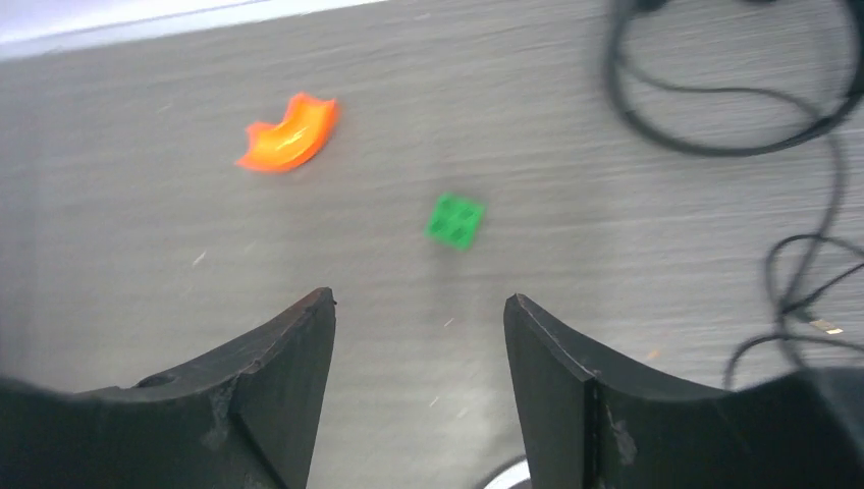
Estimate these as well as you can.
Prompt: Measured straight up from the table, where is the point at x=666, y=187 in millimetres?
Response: 0 mm

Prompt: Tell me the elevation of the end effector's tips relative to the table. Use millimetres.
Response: 176 mm

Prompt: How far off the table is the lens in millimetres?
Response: 323 mm

